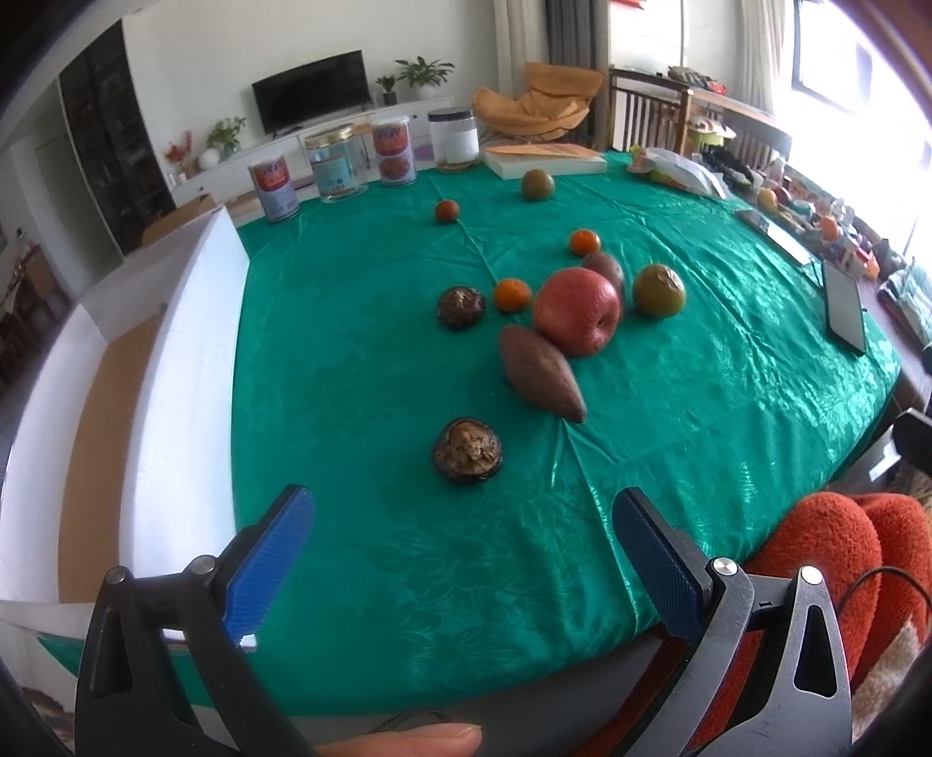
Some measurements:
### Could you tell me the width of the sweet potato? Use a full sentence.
Side to side, the width of the sweet potato is about 4.0 cm.

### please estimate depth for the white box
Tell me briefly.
The scene depth at the white box is 20.3 cm.

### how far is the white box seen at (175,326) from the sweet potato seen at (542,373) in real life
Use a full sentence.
The Euclidean distance from the sweet potato to the white box measures 26.8 cm.

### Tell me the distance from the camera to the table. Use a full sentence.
Seen from the camera, the table lies at a depth of 19.5 cm.

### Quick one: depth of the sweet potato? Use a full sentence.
The estimated depth of the sweet potato from the camera is 22.8 cm.

